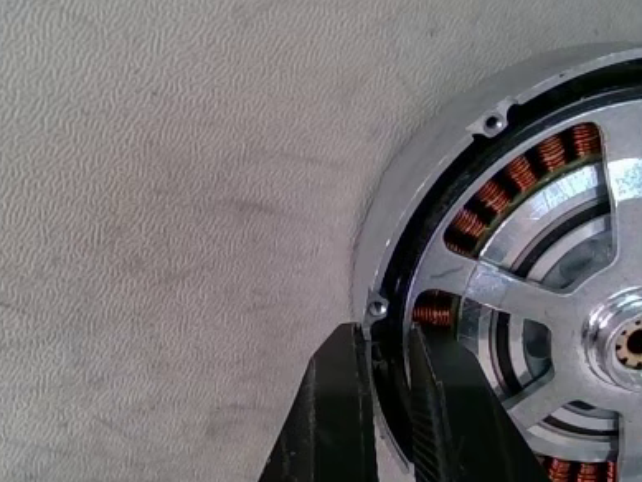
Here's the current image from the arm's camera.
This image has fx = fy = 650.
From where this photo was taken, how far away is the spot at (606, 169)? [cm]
10.3 centimeters.
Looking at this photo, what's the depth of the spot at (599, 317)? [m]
0.108 meters.
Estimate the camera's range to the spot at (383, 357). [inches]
4.2 inches.
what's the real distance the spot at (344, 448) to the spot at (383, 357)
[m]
0.036 meters.
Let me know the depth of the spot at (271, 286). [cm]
13.8 centimeters.
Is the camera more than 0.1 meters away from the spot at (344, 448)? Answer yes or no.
No.
